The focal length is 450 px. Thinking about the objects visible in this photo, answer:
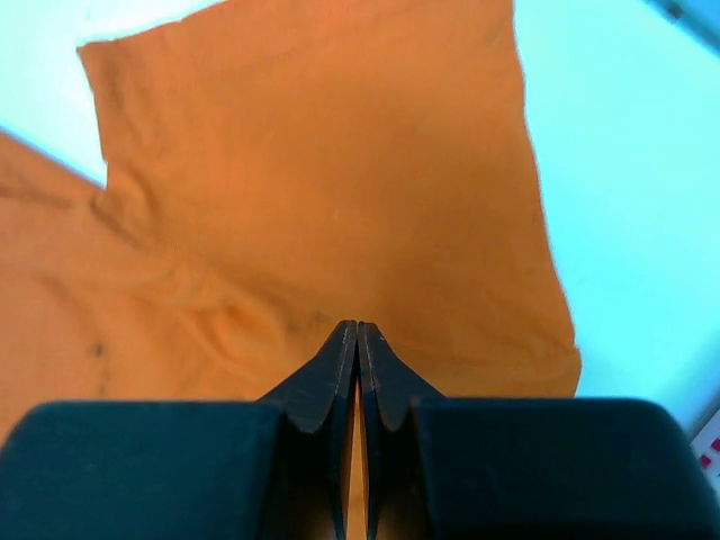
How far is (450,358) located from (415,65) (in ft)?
0.41

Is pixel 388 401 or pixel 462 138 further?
pixel 462 138

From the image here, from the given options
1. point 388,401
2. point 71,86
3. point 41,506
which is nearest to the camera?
point 41,506

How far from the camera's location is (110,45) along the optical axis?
0.521 feet

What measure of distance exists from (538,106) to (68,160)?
0.19m

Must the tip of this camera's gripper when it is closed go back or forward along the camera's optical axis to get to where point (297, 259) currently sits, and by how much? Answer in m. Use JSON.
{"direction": "forward", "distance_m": 0.035}

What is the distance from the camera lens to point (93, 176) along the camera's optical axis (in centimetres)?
16.9

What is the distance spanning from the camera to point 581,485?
0.095 ft

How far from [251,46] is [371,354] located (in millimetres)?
127

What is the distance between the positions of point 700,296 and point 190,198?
24.1cm

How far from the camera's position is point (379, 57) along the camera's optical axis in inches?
6.80

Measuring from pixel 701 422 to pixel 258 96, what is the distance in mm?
274

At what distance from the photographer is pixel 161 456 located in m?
0.03

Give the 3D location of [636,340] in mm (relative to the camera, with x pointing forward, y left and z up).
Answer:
(218, -139, -36)

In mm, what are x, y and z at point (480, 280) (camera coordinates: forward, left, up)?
(198, -56, -6)

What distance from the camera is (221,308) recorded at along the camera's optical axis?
18.0cm

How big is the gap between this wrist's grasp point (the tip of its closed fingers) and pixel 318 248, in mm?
48

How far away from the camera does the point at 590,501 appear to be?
0.03 meters

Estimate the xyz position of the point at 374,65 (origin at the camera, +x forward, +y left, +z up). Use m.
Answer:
(0.173, -0.007, 0.079)

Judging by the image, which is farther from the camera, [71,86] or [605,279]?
[605,279]

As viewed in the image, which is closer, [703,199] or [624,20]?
[624,20]

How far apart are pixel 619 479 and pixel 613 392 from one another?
0.23m

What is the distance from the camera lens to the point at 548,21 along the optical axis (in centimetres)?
17.2

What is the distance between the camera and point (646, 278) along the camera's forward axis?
8.28 inches

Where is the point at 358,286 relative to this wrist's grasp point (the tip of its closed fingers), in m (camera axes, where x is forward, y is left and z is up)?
(0.040, -0.001, 0.013)

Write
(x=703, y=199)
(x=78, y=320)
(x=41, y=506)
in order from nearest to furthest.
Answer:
(x=41, y=506)
(x=78, y=320)
(x=703, y=199)

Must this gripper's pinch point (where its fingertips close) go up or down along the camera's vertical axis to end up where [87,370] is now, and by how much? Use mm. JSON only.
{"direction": "down", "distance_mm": 22}
